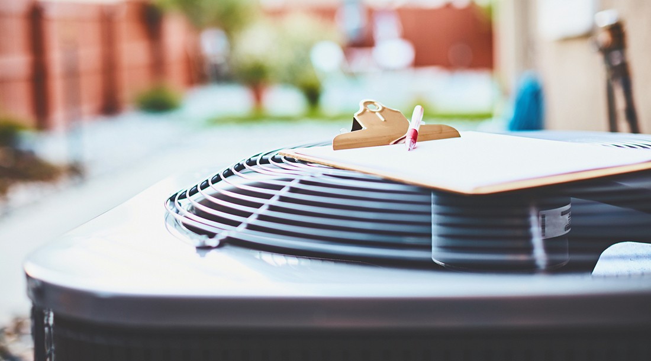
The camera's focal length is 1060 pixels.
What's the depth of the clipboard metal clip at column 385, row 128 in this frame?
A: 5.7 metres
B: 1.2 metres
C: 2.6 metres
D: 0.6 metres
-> B
